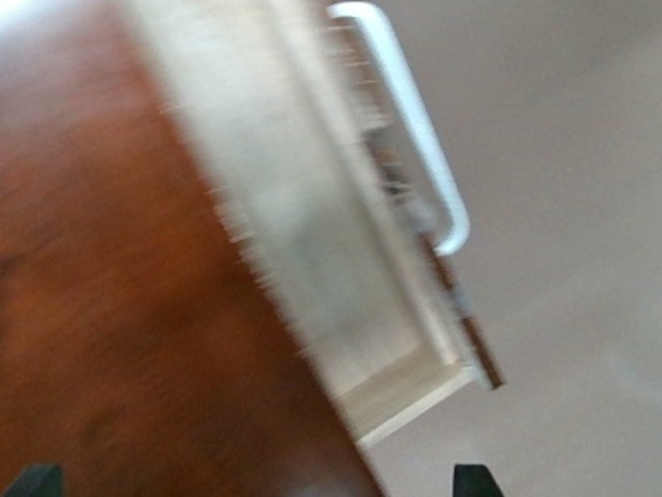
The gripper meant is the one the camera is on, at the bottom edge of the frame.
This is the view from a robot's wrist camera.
gripper to the white handle move?? left right up down fwd back
[mm] About 95 mm right, 146 mm up and 398 mm forward.
